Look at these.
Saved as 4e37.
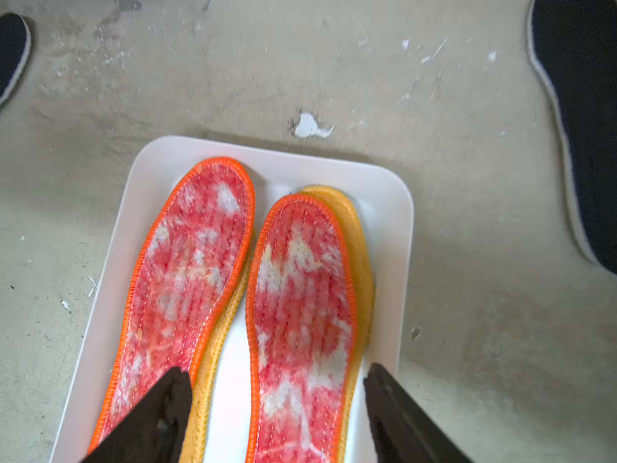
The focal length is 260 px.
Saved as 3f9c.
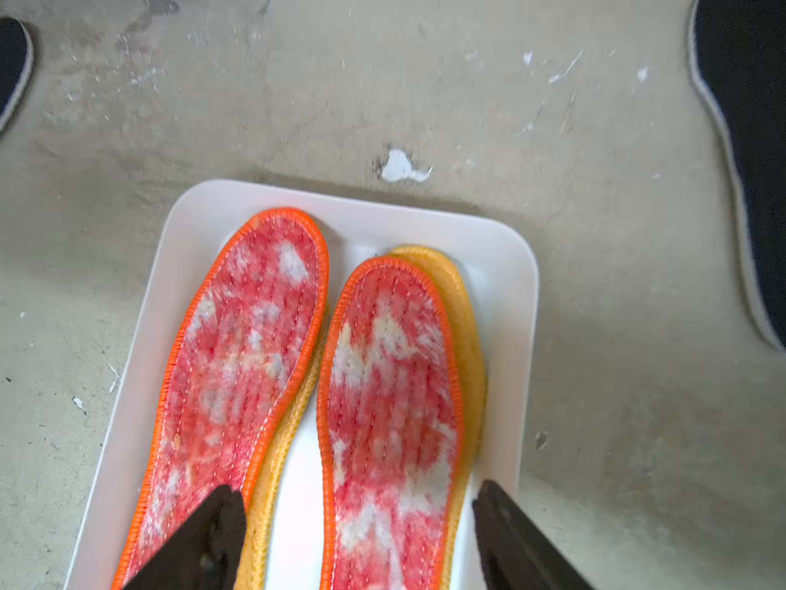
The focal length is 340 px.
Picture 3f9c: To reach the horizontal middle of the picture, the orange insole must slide right.
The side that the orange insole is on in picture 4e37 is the left.
